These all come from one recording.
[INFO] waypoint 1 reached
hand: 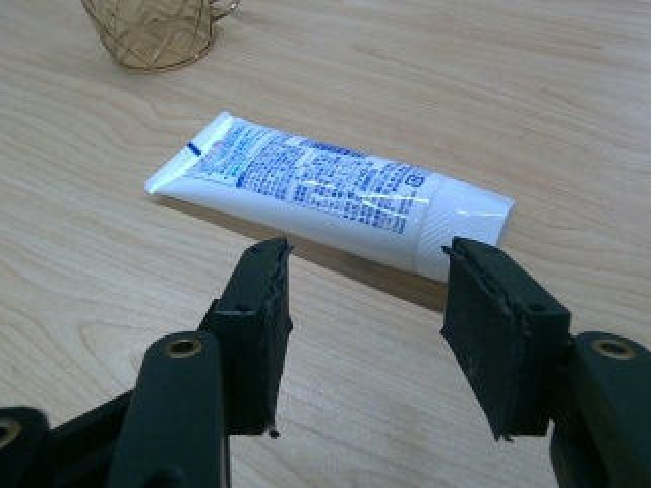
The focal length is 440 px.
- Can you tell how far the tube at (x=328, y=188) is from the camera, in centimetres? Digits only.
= 16.8
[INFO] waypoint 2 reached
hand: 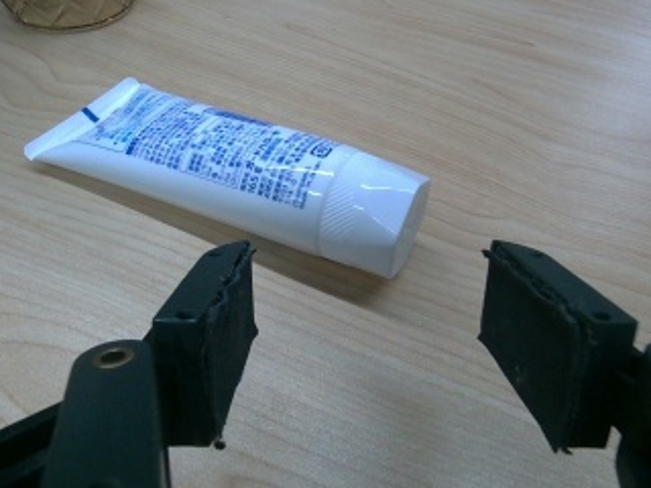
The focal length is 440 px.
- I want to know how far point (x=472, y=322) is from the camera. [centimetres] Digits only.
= 15.2
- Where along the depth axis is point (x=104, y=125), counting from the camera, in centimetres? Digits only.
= 18.6
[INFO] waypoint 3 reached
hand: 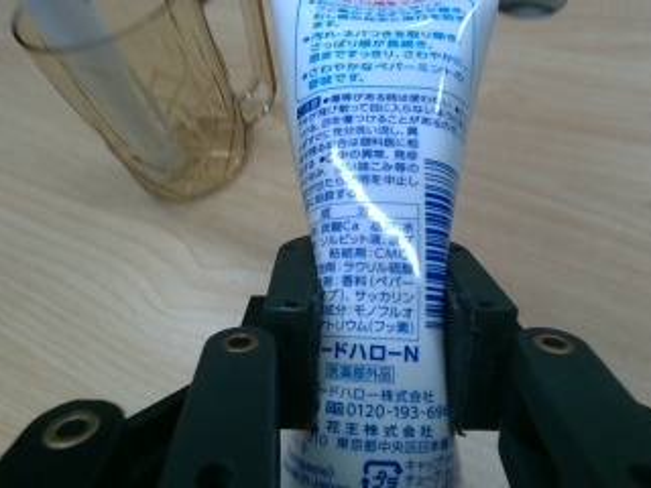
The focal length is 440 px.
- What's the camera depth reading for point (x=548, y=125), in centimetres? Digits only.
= 23.6
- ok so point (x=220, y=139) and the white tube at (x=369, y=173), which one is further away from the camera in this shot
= point (x=220, y=139)
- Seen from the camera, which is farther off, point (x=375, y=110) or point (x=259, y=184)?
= point (x=259, y=184)
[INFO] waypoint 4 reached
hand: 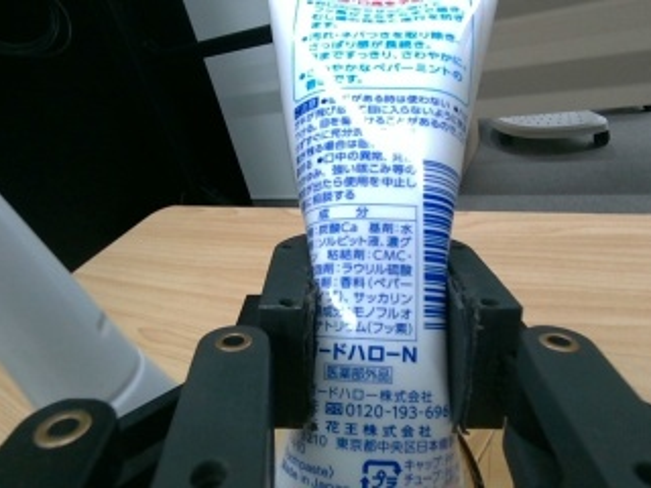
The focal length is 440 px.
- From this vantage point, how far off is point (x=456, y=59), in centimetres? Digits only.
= 8.4
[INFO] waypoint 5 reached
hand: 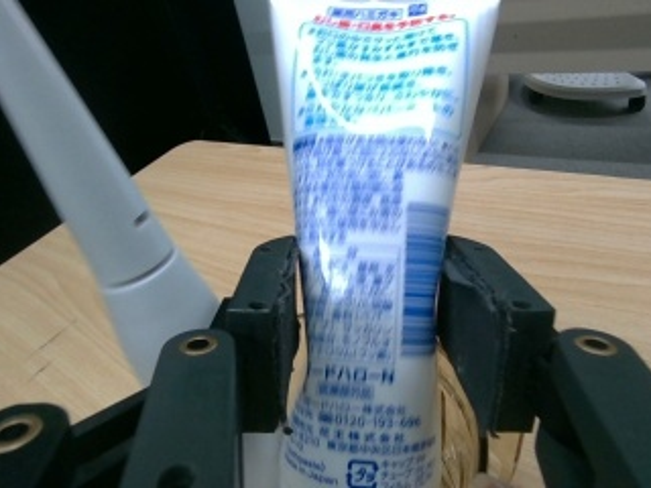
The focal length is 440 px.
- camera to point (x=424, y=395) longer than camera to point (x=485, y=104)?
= No
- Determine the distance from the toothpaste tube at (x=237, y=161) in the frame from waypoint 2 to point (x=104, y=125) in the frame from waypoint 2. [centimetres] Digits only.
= 7.8
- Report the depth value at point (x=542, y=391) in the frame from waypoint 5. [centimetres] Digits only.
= 6.9
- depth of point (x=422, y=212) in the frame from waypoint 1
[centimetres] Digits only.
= 15.4
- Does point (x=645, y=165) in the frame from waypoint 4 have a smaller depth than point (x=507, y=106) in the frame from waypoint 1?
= No
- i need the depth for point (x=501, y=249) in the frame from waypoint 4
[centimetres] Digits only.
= 30.8
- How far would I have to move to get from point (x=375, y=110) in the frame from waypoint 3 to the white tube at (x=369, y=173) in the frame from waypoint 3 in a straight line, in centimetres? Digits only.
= 1.1
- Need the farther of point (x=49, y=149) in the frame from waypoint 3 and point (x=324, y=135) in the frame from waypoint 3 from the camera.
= point (x=49, y=149) in the frame from waypoint 3
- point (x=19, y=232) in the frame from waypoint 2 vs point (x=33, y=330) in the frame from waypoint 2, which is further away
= point (x=19, y=232) in the frame from waypoint 2
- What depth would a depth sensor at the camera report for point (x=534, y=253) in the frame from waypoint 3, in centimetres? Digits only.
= 19.8
